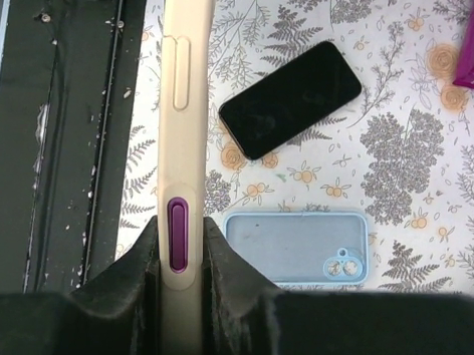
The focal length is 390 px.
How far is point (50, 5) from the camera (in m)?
0.438
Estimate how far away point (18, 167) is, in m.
0.430
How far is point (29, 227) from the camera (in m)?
0.426
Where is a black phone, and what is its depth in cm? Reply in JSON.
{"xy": [293, 97], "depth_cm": 42.3}
